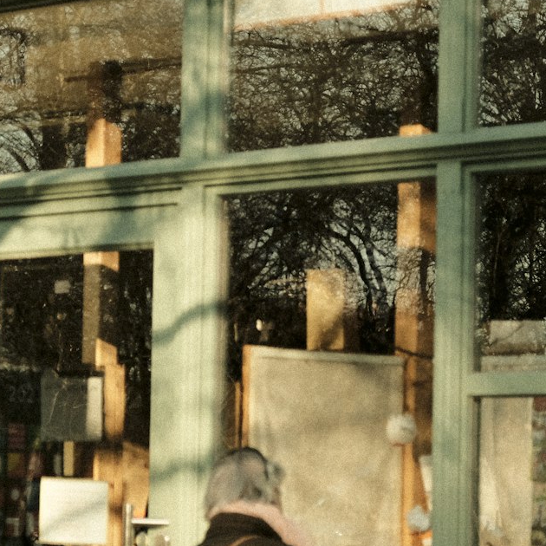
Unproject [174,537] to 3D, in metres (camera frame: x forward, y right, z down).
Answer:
(6.54, -0.37, 0.99)

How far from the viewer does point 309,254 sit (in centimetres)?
644

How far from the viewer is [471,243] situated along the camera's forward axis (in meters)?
6.03

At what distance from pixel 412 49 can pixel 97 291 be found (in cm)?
161

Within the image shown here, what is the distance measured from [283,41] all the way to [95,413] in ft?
5.37

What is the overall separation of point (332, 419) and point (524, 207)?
1.06m

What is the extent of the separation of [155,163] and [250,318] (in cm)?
74

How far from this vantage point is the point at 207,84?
671cm

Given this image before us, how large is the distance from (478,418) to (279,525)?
1.03 metres

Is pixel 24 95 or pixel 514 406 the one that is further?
pixel 24 95

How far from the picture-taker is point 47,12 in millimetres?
7259

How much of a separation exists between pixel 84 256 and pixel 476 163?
1753 mm

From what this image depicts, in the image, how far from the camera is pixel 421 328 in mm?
6160

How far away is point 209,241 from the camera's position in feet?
21.7

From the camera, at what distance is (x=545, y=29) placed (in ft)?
20.0

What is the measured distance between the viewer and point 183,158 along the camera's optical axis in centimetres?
668

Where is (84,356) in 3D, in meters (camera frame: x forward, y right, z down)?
(6.92, -0.75, 0.33)

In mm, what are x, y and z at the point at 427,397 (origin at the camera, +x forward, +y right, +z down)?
(6101, 542, 436)

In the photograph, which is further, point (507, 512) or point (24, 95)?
point (24, 95)

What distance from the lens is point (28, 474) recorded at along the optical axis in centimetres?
705
